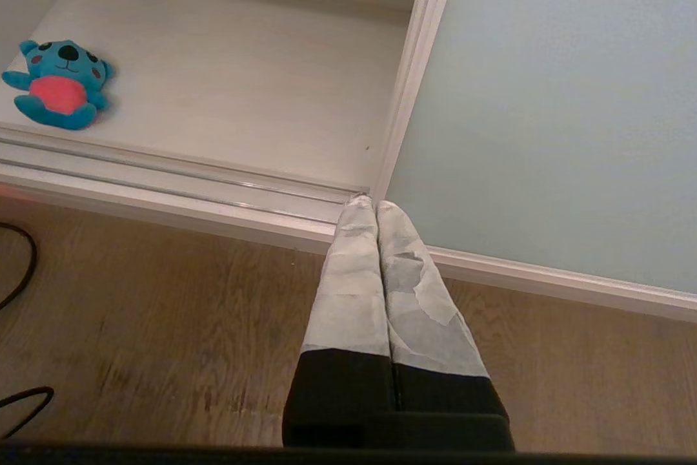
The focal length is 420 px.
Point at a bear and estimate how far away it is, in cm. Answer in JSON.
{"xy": [66, 76], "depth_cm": 70.6}
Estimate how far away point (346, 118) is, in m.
0.799
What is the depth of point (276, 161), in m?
0.749
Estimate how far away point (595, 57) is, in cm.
34.2
